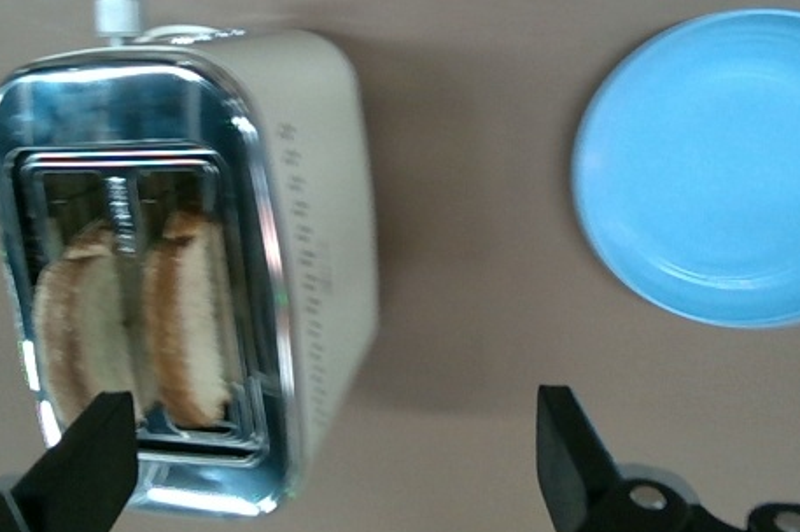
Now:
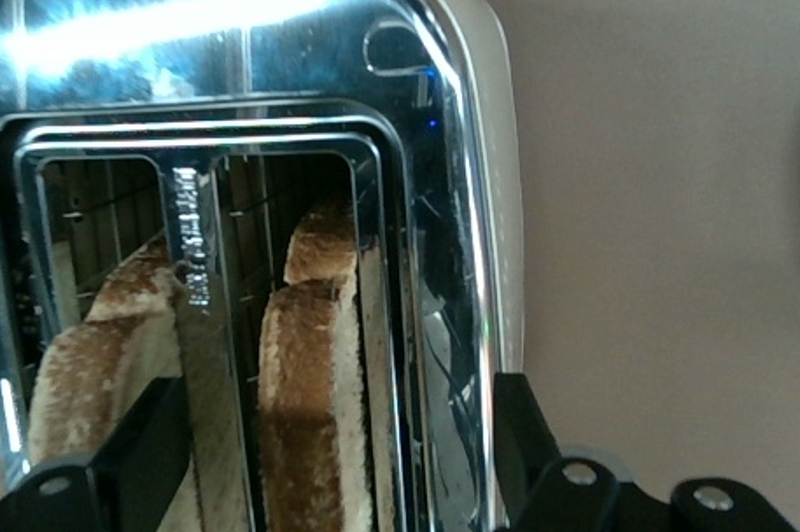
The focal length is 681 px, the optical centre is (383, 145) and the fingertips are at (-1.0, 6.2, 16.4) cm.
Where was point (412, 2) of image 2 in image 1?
[228, 95]
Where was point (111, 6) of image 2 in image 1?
[73, 91]
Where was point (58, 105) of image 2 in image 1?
[46, 143]
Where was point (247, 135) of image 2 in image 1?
[148, 160]
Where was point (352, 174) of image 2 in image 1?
[201, 181]
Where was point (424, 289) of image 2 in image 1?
[241, 241]
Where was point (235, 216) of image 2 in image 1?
[149, 202]
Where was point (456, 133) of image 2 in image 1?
[254, 160]
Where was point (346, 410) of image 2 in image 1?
[194, 300]
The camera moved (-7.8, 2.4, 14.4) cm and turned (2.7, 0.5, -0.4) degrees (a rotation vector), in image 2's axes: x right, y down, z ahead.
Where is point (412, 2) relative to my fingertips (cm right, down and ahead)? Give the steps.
Same point in image 1: (228, 95)
Lens distortion: small
With the camera's turn undone = (228, 95) rotated by (-2.7, -0.5, 0.4) degrees = (222, 126)
Shift in x = 222 - 412 = -190 px
Pixels from centre = 222 - 383 = -161 px
Depth = (focal length × move right - pixels from centre × move ahead) / shift = (681 × (-7.8) - (-161) × 14.4) / (-190) = (-5311.8 - (-2318.4)) / (-190) = -2993.4 / (-190) = 15.8 cm
Right of the camera = (x - centre x) × depth / focal length = (412 - 383) × 15.8 / 681 = 0.7 cm
Down from the camera = (y - centre y) × depth / focal length = (2 - 145) × 15.8 / 681 = -3.3 cm
From the fingertips = (right, down, depth) - fingertips = (0.7, -3.3, 15.8) - (-1.0, 6.2, 16.4) = (1.7, -9.5, -0.6) cm
Between the fingers? no
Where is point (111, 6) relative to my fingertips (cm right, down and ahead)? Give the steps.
Same point in image 1: (73, 91)
Lens distortion: small
With the camera's turn undone = (73, 91) rotated by (-2.7, -0.5, 0.4) degrees = (67, 121)
Shift in y = 121 - 6 = 115 px
Pixels from centre = 121 - 145 = -24 px
Depth = (focal length × move down - pixels from centre × move ahead) / shift = (681 × 2.4 - (-24) × 14.4) / 115 = (1634.4 - (-345.6)) / 115 = 1980 / 115 = 17.2 cm
Right of the camera = (x - centre x) × depth / focal length = (111 - 383) × 17.2 / 681 = -6.9 cm
Down from the camera = (y - centre y) × depth / focal length = (6 - 145) × 17.2 / 681 = -3.5 cm
From the fingertips = (right, down, depth) - fingertips = (-6.9, -3.5, 17.2) - (-1.0, 6.2, 16.4) = (-5.9, -9.7, 0.8) cm
Between the fingers? no
